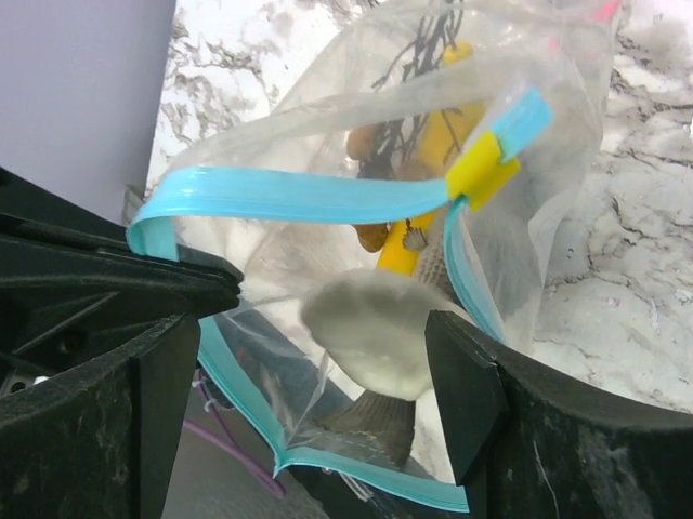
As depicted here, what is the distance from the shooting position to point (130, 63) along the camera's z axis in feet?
1.888

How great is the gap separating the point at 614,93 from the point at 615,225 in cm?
7.3

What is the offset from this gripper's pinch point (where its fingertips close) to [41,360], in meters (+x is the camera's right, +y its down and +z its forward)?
(-0.096, 0.016, 0.012)

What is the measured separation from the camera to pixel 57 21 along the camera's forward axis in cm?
50.3

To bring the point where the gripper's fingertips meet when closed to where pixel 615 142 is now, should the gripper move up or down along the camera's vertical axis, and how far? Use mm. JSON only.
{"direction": "up", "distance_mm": 85}

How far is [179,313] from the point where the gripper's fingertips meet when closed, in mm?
41

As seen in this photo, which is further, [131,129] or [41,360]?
[131,129]

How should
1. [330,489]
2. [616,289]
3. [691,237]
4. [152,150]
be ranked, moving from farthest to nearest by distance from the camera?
[152,150] > [330,489] > [616,289] > [691,237]

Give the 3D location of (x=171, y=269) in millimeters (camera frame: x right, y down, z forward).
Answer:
(-54, 3, 143)

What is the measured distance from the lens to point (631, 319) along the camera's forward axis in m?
0.267

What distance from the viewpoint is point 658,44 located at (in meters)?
0.246

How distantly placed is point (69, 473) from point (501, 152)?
0.409 feet

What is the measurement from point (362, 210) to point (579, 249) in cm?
20.4

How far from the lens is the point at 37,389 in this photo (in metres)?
0.085

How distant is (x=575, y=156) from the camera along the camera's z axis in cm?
26.8

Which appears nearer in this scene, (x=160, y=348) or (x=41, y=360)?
(x=160, y=348)

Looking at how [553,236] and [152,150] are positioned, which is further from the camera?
[152,150]

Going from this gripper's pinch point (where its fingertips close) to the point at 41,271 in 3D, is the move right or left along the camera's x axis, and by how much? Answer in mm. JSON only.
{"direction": "left", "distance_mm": 77}

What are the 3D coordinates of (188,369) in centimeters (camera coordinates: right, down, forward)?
(-4.7, 3.3, 13.7)

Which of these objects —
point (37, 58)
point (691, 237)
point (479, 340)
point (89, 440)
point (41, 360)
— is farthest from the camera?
point (37, 58)

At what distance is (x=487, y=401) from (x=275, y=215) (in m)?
0.070

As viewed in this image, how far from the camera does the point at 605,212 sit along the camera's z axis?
27.1 centimetres

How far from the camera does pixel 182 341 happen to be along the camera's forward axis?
0.427ft

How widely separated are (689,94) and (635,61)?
0.033 meters

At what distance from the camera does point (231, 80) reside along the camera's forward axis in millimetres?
485

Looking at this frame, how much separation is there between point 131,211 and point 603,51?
0.602 m

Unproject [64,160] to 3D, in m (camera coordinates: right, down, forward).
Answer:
(-0.357, -0.125, 0.580)
